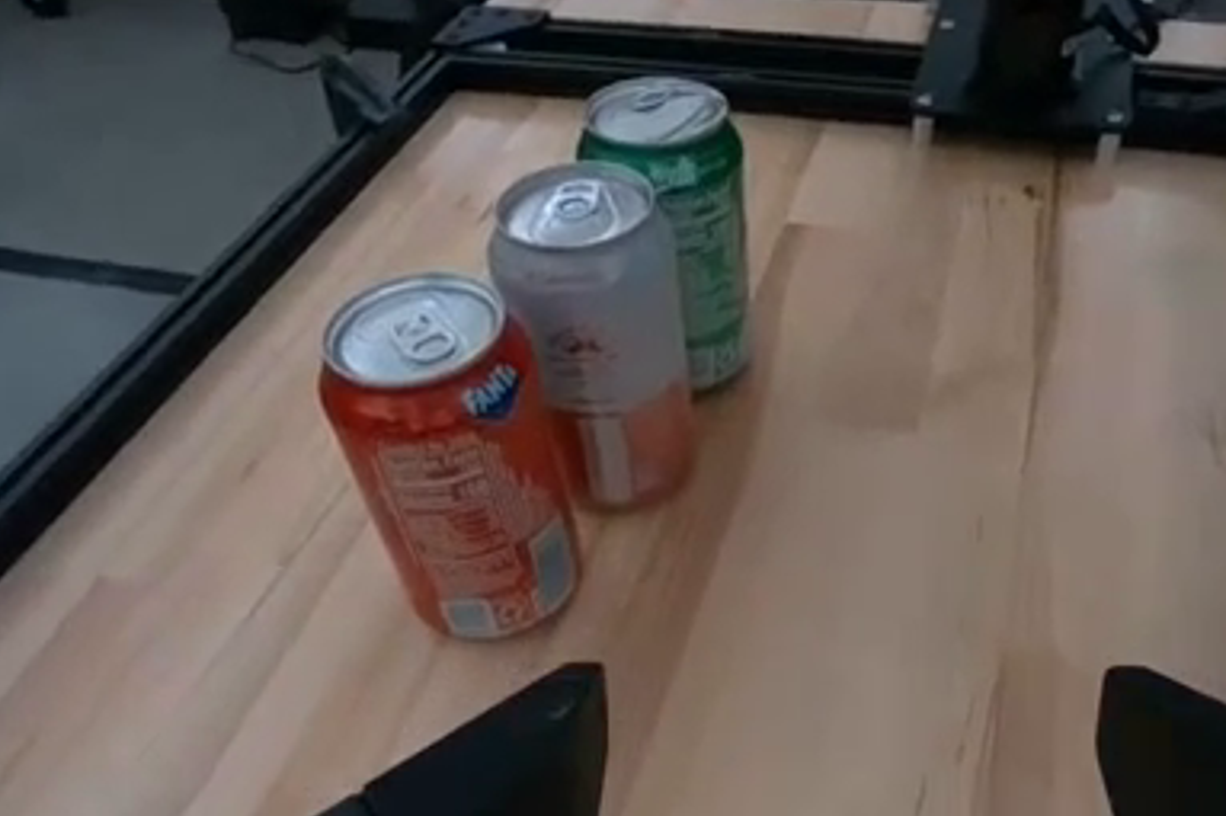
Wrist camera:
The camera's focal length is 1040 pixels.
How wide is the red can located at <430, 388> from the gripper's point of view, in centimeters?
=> About 6.0cm, judging by the image.
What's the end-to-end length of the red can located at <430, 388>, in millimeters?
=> Around 123mm, longest side.
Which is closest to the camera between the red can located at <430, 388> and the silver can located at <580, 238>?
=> I'd say the red can.
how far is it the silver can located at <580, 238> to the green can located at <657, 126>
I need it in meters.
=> It's about 0.071m.
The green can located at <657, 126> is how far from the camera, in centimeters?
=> Around 38.0cm.
